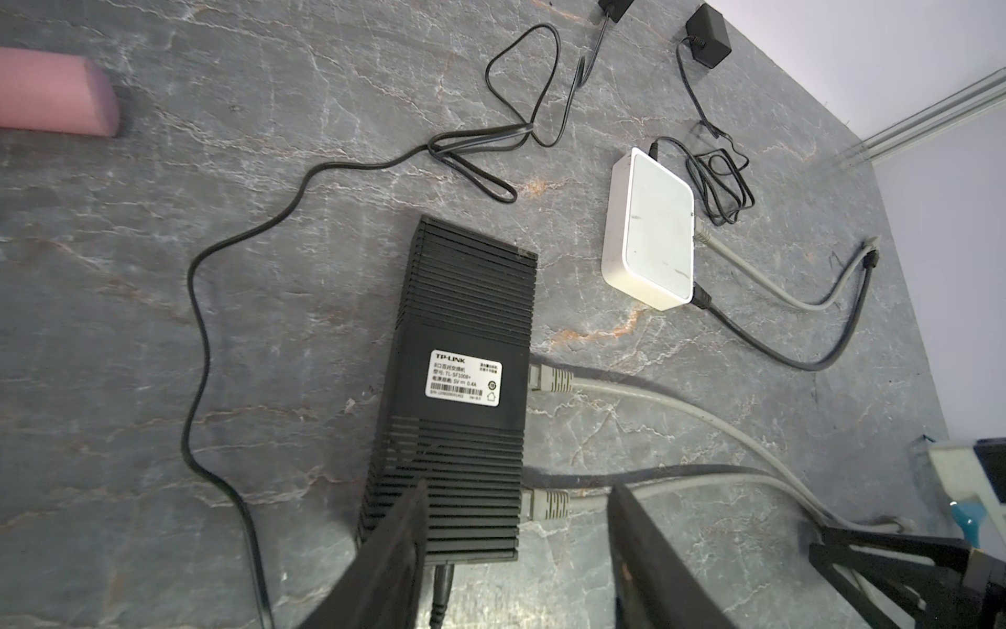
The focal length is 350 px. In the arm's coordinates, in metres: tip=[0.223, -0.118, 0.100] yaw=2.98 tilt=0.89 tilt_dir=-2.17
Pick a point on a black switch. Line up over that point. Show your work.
Black switch: pixel (457, 304)
Where the gripper would land: (416, 479)
Error right in the image ~ 0.007 m
Error up in the image ~ 0.074 m
Image right, in the arm's axes = (cos(yaw), sin(yaw)) = (cos(2.98), sin(2.98)) = (-0.987, 0.161)
Image up, in the arm's axes = (-sin(yaw), cos(yaw)) = (-0.161, -0.987)
Move = error right * image right + error up * image up = 0.007 * (-0.987, 0.161) + 0.074 * (-0.161, -0.987) = (-0.019, -0.072) m
Goal = tip + move = (0.223, -0.118) + (-0.019, -0.072) = (0.204, -0.190) m
Length of the move = sqrt((-0.019)**2 + (-0.072)**2) = 0.074 m
Lined up before the move (within 0.02 m)? 0.074 >= 0.02, so no
